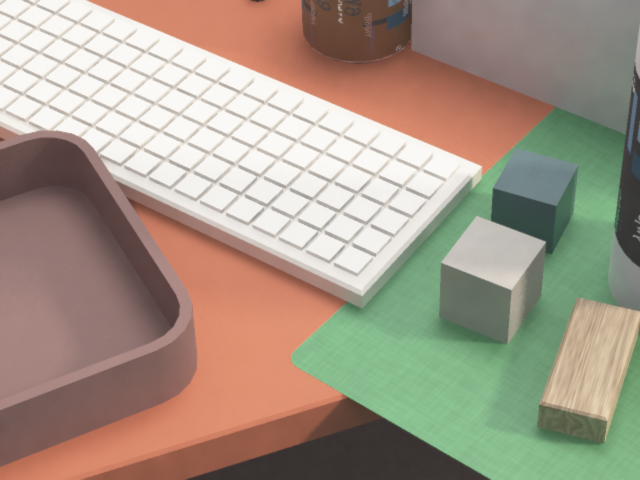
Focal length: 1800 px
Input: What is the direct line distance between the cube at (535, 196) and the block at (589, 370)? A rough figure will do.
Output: Around 120 millimetres.
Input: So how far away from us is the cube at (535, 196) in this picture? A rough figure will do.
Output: Around 1018 millimetres.
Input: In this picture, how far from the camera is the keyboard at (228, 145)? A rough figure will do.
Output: Around 1089 millimetres.
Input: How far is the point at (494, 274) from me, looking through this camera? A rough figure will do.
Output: Around 968 millimetres.
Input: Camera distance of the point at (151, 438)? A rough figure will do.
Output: Around 946 millimetres.
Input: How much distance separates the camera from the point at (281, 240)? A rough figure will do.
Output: Around 1031 millimetres.
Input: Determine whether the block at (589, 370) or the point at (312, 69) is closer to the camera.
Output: The block at (589, 370).
